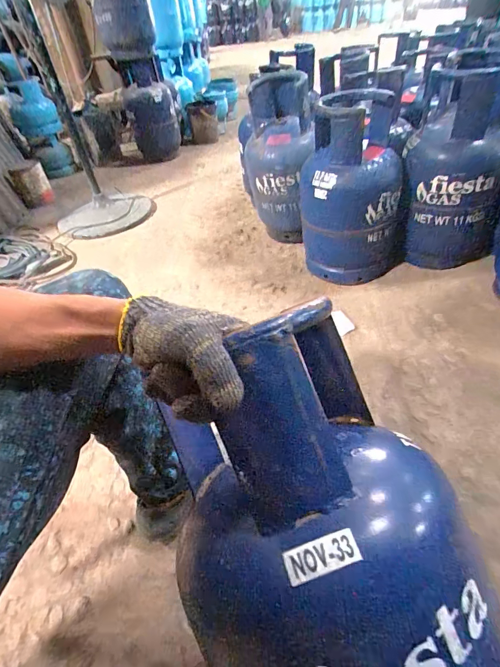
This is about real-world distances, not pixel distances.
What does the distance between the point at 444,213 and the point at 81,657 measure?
1331mm

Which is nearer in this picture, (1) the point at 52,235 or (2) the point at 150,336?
(2) the point at 150,336

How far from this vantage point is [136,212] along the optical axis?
1753 millimetres

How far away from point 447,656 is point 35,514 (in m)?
0.366

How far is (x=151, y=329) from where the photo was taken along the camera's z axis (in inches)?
11.10

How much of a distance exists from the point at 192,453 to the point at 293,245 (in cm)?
116.7

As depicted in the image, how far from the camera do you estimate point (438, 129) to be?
1.044 m

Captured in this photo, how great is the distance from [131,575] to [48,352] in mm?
539

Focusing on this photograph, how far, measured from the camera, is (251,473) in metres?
0.288

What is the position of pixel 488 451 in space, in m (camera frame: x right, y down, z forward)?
(0.512, 0.253, 0.776)

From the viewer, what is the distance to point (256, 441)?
288mm

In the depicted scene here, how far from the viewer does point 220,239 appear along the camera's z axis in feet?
5.314

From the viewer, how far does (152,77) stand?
226.0 cm

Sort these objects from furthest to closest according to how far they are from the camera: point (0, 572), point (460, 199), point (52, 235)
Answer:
point (52, 235), point (460, 199), point (0, 572)

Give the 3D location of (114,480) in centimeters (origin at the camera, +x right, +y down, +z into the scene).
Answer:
(-29.8, 32.4, 79.6)

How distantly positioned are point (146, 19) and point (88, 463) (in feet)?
7.739

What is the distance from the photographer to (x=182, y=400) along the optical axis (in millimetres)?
288

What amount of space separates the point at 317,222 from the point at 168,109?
186.0 centimetres

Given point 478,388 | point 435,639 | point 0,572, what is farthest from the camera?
point 478,388

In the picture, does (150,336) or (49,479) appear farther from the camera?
(49,479)

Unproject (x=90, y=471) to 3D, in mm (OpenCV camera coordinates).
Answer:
(-362, 313, 820)

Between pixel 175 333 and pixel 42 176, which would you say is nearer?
pixel 175 333

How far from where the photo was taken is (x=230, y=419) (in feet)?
0.945
